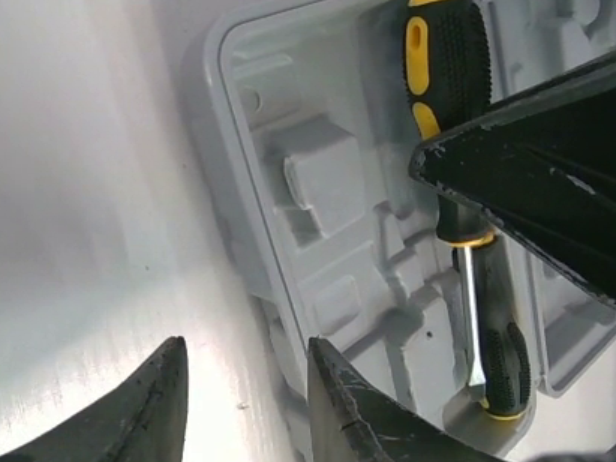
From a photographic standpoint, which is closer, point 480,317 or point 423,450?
point 423,450

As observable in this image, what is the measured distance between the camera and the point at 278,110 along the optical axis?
182 mm

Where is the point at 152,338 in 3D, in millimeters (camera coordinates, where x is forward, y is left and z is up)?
(166, 46, -31)

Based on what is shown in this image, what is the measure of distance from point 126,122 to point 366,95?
0.282ft

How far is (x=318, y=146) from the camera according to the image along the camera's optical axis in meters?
0.19

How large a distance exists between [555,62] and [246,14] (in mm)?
184

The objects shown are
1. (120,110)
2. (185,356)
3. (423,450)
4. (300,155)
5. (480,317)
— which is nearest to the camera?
(423,450)

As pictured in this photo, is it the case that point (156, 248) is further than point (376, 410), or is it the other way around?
point (156, 248)

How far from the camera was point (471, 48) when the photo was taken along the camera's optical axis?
20.0 centimetres

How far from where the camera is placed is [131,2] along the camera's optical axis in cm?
15.8

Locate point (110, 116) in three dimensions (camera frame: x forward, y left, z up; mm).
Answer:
(155, 53, 31)

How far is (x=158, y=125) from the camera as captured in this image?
165 mm

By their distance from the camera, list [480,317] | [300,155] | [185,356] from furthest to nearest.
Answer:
[480,317]
[300,155]
[185,356]

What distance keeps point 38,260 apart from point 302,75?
0.10 metres

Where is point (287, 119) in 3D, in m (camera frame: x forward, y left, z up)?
(0.184, 0.007, 0.034)

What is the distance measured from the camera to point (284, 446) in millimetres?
202

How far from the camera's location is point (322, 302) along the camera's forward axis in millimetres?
190

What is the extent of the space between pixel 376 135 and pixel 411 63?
0.03 metres

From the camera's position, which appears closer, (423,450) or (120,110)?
(423,450)

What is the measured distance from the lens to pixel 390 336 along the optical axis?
22.0cm

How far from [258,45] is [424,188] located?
0.09 meters

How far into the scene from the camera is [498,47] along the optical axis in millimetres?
251

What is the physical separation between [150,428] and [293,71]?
0.13m
